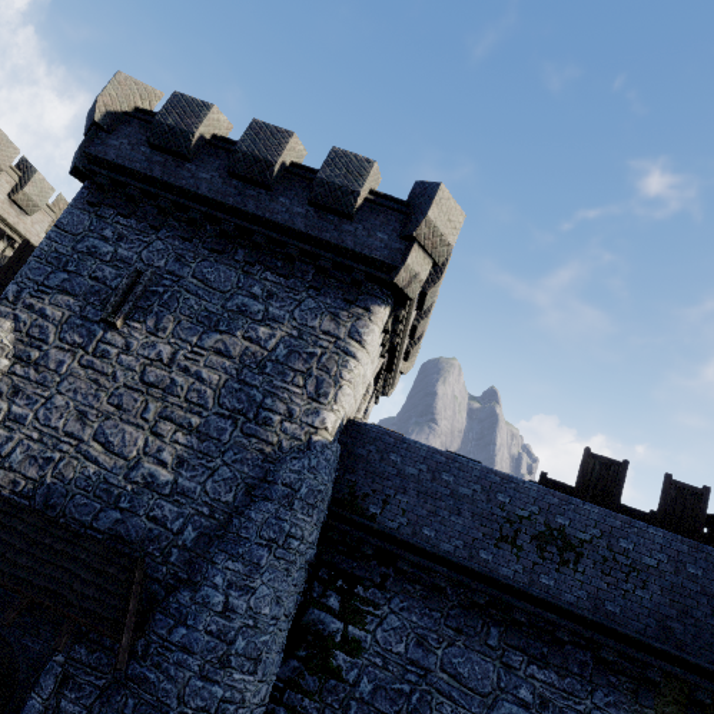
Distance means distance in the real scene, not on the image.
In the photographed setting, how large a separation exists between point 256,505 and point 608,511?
28.3 ft

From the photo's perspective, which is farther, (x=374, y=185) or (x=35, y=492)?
(x=374, y=185)

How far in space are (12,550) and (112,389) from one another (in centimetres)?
403

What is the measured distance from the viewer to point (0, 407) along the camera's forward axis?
11.7 meters

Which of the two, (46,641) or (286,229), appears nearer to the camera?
(46,641)

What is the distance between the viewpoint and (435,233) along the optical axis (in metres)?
12.8

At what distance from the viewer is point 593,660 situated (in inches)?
399

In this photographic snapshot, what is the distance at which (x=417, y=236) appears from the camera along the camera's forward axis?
493 inches

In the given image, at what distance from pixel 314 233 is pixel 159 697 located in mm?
11229

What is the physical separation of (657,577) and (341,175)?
12.9m

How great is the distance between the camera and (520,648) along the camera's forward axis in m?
10.5

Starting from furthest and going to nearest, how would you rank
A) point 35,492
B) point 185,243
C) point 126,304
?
point 185,243 → point 126,304 → point 35,492

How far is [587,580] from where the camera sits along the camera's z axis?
34.2 ft

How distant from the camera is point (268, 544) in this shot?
10.2 meters

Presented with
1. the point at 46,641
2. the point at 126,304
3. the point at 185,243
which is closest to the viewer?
the point at 46,641

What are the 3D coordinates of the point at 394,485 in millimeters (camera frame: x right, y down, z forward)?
(1011, 3488, 12113)

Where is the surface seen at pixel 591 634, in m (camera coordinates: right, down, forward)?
(5.42, 6.41, 10.02)

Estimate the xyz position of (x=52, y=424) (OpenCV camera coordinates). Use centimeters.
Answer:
(-754, 170, 1153)

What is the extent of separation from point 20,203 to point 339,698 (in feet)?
82.5

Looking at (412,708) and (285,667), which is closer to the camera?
(412,708)

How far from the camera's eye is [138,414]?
11.6 metres

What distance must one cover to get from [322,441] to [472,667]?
21.4 feet

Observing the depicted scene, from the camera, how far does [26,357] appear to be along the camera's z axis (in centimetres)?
1218
